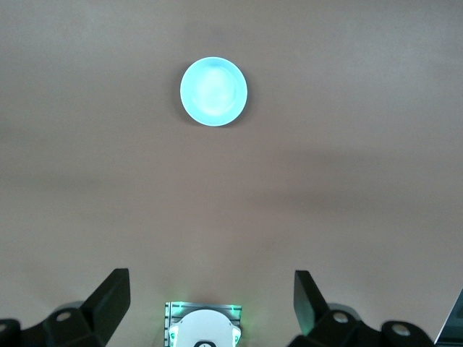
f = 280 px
how far sideways is the blue bowl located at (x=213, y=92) from the tool tip
A rough figure will do. Left by 0.02 m
How far should I advance the hand so its fingertips are level with the blue bowl? A rough figure will do. 0.39 m
wrist cam says up or down from the tool axis for the blue bowl? Up
